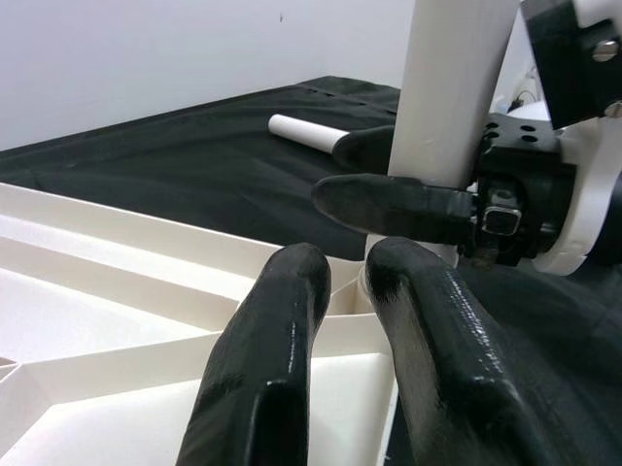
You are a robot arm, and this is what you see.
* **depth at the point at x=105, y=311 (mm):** 251
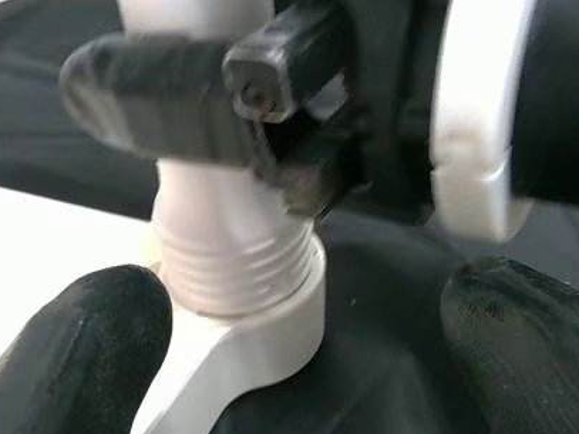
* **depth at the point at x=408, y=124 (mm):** 95
